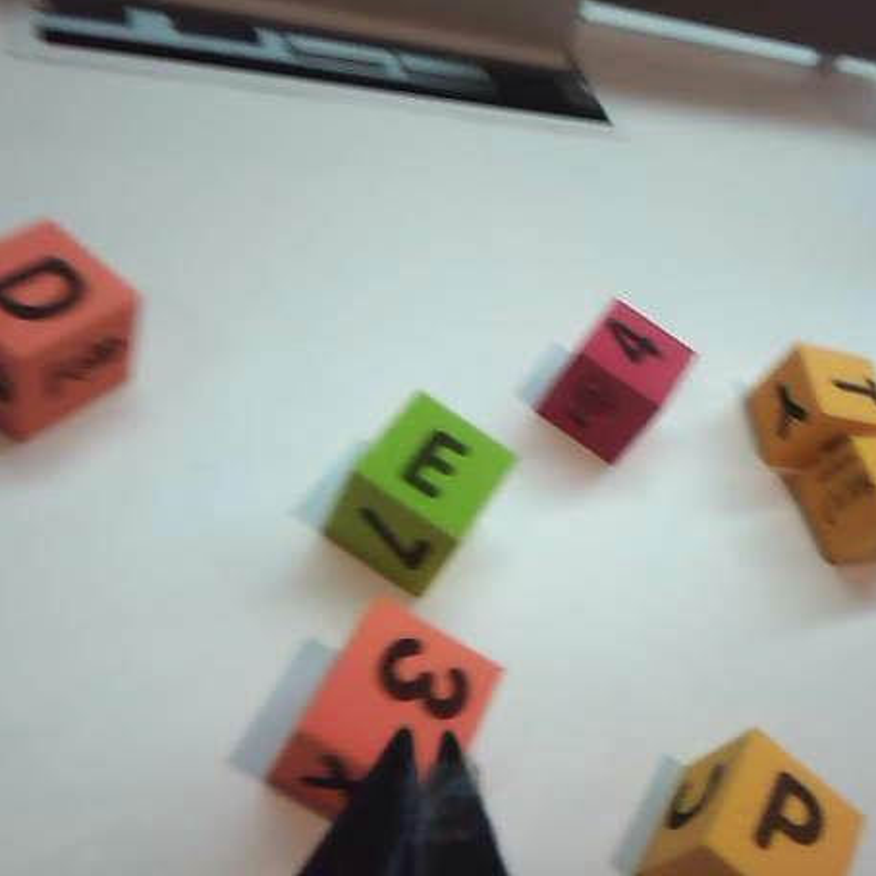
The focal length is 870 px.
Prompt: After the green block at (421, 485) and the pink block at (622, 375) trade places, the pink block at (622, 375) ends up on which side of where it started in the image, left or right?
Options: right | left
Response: left

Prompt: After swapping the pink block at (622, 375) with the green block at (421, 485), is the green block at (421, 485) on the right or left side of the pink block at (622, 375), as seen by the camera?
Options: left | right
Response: right

